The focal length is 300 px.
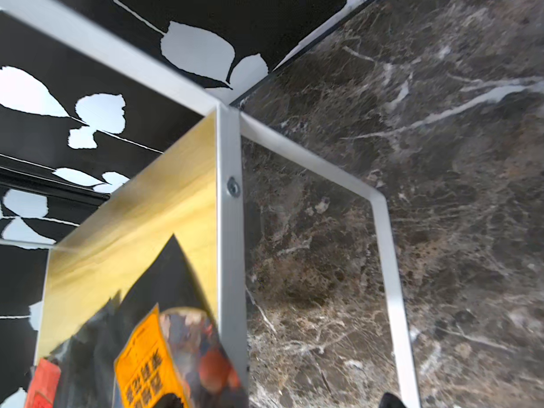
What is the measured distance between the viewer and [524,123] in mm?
189

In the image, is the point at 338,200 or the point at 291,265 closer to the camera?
the point at 338,200

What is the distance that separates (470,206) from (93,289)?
0.26 m

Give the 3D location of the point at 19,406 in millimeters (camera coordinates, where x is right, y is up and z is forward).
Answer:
(-507, -377, 559)

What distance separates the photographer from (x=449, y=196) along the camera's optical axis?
0.683ft

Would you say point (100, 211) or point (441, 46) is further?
point (441, 46)

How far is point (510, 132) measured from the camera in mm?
193

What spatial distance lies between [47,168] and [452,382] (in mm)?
754

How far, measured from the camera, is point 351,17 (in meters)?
0.31

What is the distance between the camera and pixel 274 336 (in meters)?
0.29

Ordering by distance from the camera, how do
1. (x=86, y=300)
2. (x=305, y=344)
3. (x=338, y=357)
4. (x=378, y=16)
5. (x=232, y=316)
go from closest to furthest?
(x=232, y=316)
(x=86, y=300)
(x=338, y=357)
(x=305, y=344)
(x=378, y=16)

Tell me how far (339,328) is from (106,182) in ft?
2.09

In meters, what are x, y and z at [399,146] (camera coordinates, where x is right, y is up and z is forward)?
(0.102, 0.041, 0.242)

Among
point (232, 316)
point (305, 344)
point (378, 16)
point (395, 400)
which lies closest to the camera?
point (395, 400)

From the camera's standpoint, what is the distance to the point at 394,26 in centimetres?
27.0

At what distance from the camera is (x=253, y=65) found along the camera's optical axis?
1.288ft

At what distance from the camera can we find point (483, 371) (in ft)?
0.56

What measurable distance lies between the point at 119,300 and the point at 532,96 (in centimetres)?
27.2

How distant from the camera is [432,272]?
0.20 m

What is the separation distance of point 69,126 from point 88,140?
0.126ft

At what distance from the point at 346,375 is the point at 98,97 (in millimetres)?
471

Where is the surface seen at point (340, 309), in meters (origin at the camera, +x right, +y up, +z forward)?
(0.058, -0.084, 0.245)

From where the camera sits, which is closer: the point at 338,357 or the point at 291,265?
the point at 338,357
